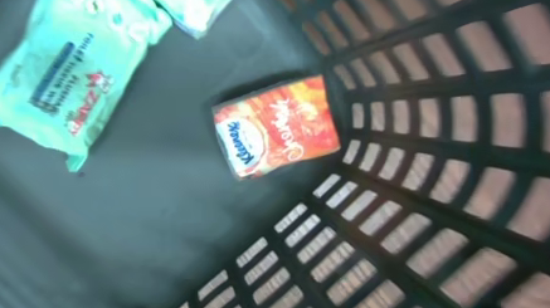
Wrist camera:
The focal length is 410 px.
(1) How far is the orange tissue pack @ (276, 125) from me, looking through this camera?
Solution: 10.5 inches
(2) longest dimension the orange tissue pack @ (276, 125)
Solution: 2.9 inches
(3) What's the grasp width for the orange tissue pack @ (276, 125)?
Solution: 2.0 inches
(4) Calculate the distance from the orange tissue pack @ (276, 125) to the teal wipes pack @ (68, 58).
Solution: 5.4 inches
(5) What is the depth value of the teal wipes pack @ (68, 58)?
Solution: 9.9 inches
